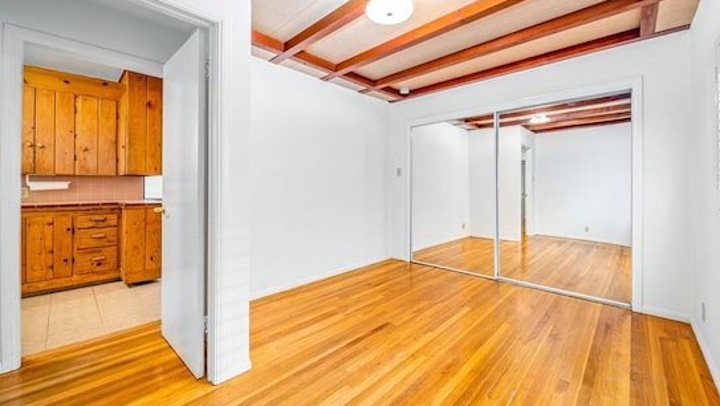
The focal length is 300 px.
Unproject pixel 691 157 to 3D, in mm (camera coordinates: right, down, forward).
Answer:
(2775, -384, 2396)

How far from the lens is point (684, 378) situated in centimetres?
175

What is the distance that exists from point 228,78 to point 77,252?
327cm

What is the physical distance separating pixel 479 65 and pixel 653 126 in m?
1.77

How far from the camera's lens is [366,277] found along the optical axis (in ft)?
12.8

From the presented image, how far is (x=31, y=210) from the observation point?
133 inches

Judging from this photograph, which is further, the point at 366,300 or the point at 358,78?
the point at 358,78

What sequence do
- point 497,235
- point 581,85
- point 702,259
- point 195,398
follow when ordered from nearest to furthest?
point 195,398, point 702,259, point 581,85, point 497,235

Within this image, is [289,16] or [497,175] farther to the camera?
[497,175]

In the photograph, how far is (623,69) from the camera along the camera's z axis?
2718 millimetres

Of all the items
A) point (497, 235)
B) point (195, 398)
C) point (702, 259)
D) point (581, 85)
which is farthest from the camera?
point (497, 235)

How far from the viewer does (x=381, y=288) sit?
3.49m

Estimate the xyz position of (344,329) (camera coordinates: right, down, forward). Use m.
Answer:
(-0.12, 1.03, 2.50)

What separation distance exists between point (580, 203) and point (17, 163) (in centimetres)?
747

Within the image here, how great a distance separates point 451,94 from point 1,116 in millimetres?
4150

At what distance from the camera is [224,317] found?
6.20 feet

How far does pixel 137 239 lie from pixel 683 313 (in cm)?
557

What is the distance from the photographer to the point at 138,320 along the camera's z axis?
2.79 metres

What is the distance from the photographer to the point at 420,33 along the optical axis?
8.70ft

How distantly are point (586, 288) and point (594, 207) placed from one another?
10.3 ft

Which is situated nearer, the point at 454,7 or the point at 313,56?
the point at 454,7

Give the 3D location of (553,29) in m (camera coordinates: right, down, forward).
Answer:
(1.66, -1.48, 2.47)

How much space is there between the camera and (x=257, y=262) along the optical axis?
3.27 meters
